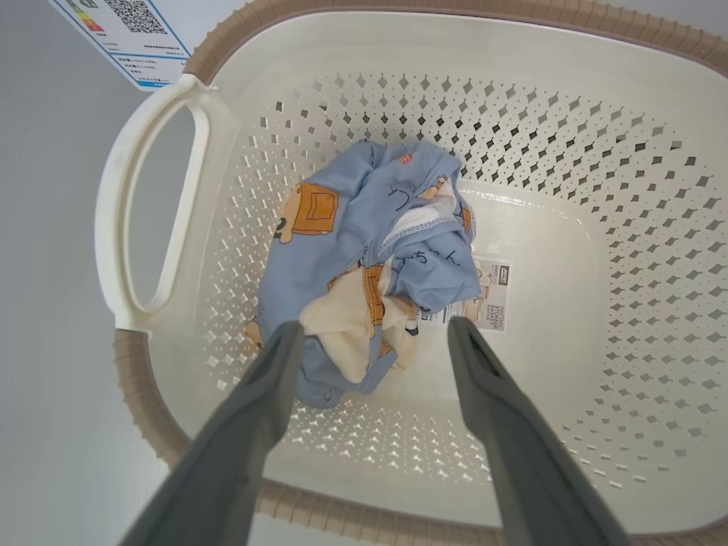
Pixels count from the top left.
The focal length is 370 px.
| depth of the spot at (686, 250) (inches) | 7.6 |
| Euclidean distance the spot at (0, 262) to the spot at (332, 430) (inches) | 12.9 |
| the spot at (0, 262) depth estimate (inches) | 12.5 |
